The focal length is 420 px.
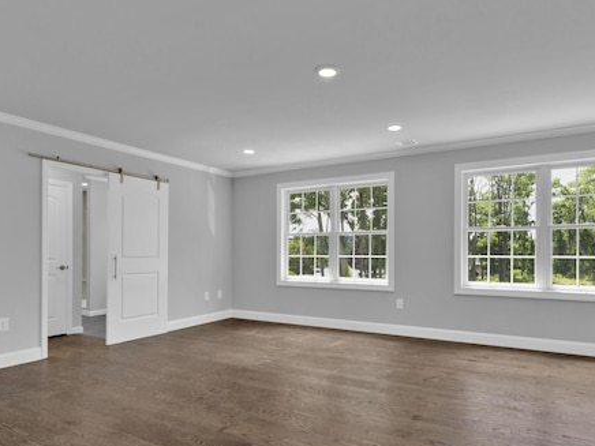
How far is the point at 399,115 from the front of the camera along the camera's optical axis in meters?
4.24

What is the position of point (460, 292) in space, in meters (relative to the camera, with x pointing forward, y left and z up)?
(5.23, -2.07, -0.89)

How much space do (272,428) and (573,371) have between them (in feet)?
10.2

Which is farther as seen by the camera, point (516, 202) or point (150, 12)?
point (516, 202)

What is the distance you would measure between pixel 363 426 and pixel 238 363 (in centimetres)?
190

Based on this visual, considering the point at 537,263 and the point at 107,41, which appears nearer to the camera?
the point at 107,41

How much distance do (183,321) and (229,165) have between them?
2.52 meters

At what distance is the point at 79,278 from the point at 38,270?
1794 millimetres

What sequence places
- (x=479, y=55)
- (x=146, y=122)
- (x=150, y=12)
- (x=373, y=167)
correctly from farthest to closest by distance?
(x=373, y=167) > (x=146, y=122) > (x=479, y=55) > (x=150, y=12)

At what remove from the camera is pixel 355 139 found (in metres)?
5.18

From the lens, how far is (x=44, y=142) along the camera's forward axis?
4.61 meters

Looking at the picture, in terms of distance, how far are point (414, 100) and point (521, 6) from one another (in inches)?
58.5

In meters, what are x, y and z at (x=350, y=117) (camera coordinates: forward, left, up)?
(4.32, -0.54, 1.07)

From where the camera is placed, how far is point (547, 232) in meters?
4.88

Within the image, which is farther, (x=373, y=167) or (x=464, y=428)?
(x=373, y=167)

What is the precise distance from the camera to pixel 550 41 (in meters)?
2.76

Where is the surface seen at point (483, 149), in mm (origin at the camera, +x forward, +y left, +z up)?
(5236, -2323, 911)

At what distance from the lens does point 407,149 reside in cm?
562

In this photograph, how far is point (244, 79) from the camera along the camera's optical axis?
3386 mm

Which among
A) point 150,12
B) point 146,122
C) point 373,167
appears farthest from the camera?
point 373,167

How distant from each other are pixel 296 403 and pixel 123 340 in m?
3.08

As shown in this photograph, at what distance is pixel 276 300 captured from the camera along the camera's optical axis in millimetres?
6742

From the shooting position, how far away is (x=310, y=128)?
472 cm
